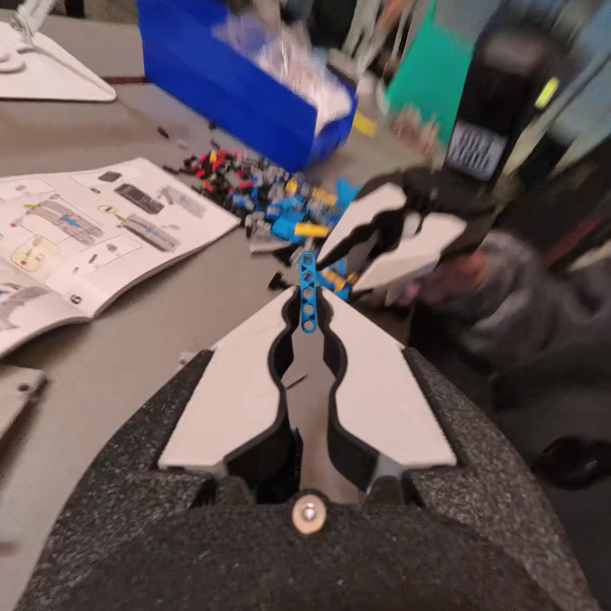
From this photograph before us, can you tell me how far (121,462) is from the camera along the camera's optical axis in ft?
0.21

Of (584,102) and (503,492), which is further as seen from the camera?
(584,102)

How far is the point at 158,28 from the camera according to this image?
42.5 centimetres

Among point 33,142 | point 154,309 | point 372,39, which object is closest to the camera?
point 154,309

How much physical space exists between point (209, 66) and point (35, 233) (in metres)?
0.35

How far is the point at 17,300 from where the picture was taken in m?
0.18

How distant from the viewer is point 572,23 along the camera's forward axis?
4.29 meters

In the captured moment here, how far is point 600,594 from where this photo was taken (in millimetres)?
142

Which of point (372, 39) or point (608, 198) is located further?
point (372, 39)

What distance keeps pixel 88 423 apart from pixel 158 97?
47.7 cm

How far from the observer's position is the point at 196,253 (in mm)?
289

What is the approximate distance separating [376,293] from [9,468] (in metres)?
0.31

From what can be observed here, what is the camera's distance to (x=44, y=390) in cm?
17.1

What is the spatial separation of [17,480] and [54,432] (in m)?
0.02

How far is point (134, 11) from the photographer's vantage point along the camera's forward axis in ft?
8.71

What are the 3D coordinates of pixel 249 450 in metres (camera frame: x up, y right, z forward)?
(-0.032, -0.012, 0.065)

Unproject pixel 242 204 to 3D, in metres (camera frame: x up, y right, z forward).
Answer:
(0.116, -0.073, 0.359)

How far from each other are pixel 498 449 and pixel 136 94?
56.2cm

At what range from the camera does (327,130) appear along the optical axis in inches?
22.97

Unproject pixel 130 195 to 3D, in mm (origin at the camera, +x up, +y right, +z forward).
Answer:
(103, -166, 296)

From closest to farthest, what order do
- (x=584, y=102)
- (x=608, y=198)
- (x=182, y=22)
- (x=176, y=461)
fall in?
(x=176, y=461), (x=182, y=22), (x=608, y=198), (x=584, y=102)

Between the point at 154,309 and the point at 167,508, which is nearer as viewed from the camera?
the point at 167,508

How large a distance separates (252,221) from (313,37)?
3515 mm
